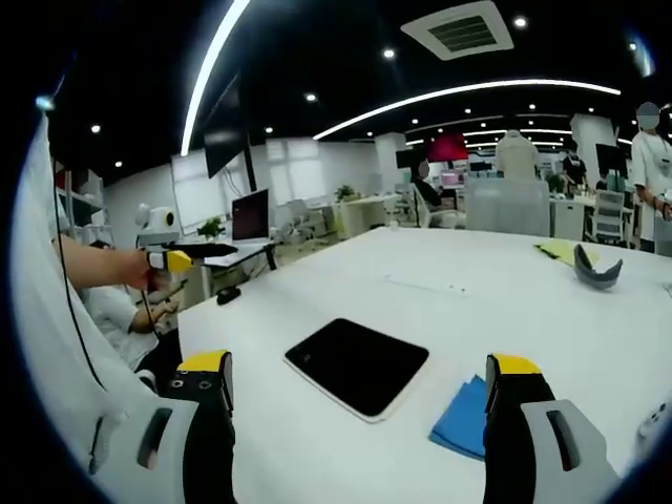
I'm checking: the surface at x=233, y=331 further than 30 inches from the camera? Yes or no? No
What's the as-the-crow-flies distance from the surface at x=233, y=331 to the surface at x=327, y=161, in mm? approx 5861 millimetres
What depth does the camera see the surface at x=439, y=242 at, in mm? 894 millimetres, roughly.
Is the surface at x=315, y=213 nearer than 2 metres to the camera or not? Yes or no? No
